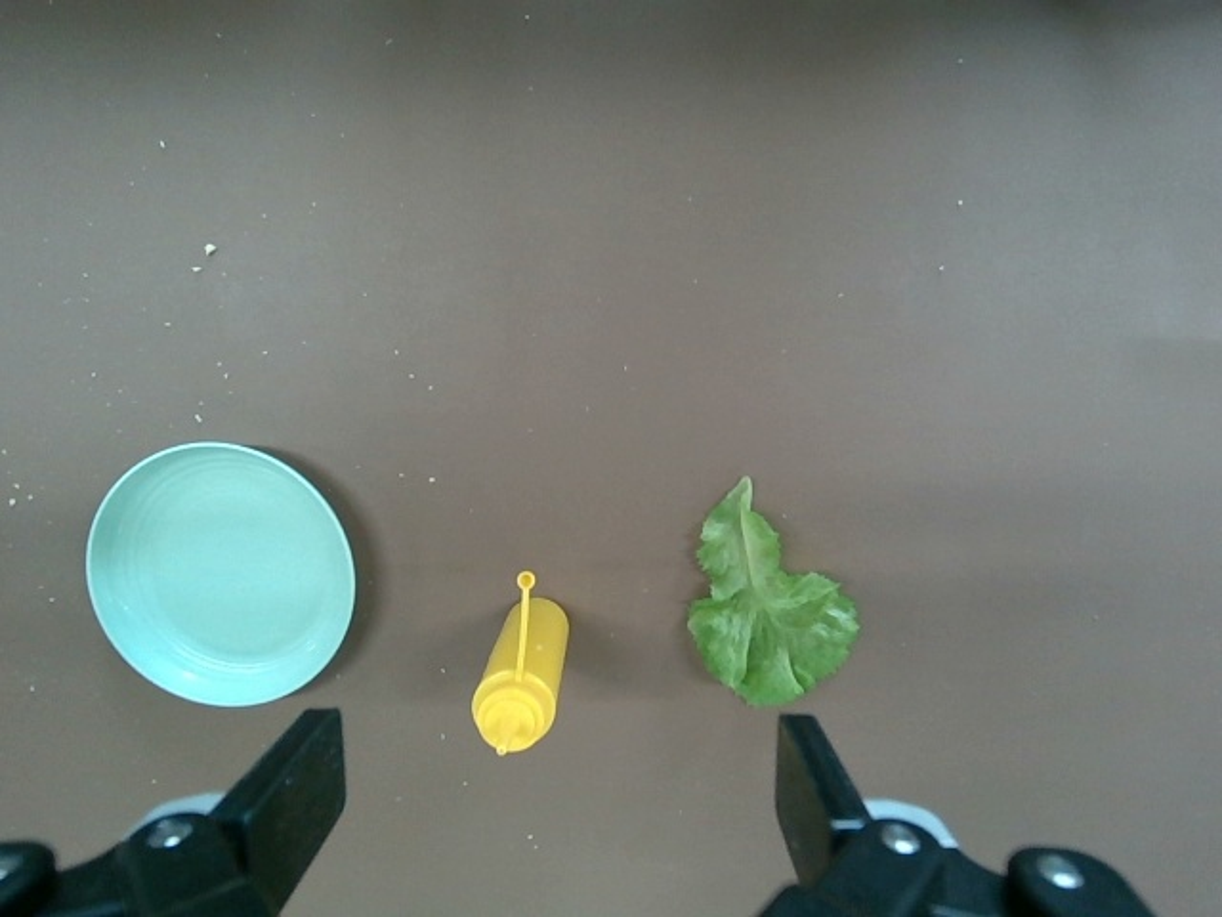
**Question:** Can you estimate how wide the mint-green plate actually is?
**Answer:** 196 millimetres

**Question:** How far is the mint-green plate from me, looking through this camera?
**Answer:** 551 millimetres

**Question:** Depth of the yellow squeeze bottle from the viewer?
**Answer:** 411 millimetres

